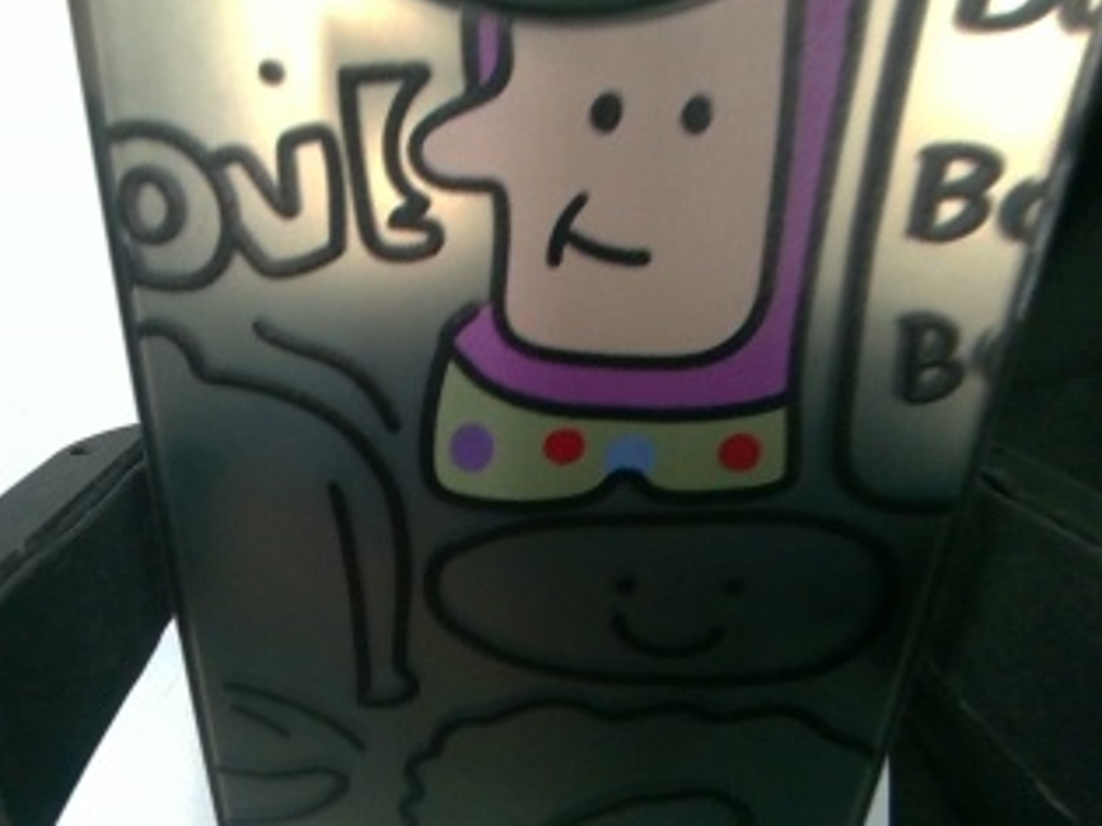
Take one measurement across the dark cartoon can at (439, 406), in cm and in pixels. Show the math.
True size: about 6.9 cm
Edges: (141, 406), (988, 406)
Size in the image = 988 - 141 = 847 px
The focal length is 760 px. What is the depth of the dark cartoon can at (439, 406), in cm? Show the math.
Depth = focal length * true size / size in the image = 760 * 6.9 / 847 = 6.2 cm
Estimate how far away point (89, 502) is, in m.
0.065
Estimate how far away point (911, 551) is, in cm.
6.5
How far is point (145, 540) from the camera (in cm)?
7.2
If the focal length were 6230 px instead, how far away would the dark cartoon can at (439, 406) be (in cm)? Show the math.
Depth = focal length * true size / size in the image = 6230 * 6.9 / 847 = 50.8 cm
